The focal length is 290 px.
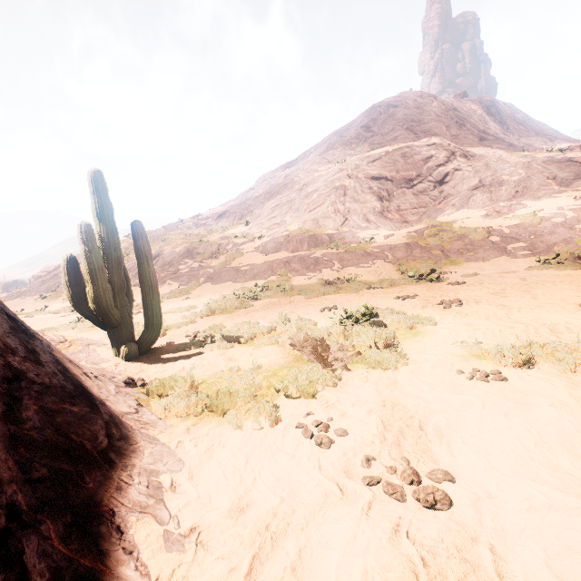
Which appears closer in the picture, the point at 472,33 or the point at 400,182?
the point at 400,182

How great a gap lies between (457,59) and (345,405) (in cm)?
10140

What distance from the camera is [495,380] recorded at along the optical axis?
3809 mm

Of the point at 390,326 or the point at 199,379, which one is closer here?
the point at 199,379

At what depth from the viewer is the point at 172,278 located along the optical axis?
2303 centimetres

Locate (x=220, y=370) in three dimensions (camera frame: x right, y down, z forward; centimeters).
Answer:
(-113, 129, 468)

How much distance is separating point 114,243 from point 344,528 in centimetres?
647

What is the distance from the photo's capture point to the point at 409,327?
20.8ft

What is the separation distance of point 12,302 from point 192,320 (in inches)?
1213

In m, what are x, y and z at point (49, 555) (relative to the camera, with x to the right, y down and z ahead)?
(-1.24, 1.37, 1.50)

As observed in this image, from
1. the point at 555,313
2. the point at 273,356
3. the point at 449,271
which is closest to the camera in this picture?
the point at 273,356

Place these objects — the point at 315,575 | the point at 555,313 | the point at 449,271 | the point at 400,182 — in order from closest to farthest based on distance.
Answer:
1. the point at 315,575
2. the point at 555,313
3. the point at 449,271
4. the point at 400,182

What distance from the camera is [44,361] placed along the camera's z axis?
3090 millimetres

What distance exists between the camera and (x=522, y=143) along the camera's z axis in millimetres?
48062

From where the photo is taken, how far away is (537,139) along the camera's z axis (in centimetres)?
5600

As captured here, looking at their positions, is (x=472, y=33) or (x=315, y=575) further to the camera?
(x=472, y=33)

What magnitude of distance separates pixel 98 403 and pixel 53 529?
1703 millimetres

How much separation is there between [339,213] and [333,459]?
73.7 ft

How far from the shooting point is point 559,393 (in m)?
3.35

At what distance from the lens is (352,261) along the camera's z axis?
16953mm

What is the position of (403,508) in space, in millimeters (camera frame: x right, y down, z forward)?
(779, 1505, 2002)

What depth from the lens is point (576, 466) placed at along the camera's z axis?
2303 millimetres

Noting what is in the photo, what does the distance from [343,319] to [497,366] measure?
11.5ft
